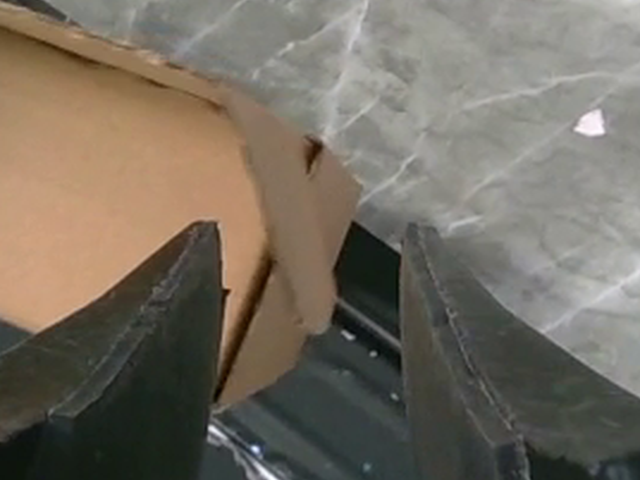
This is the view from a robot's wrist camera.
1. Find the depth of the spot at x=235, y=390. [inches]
8.0in.
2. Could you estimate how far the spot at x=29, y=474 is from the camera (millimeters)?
66mm.
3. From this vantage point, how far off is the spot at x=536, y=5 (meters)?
0.296m.
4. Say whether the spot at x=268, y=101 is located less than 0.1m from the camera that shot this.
No.
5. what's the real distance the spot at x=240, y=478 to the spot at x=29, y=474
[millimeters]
302mm.
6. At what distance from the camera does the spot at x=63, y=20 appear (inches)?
14.3in.
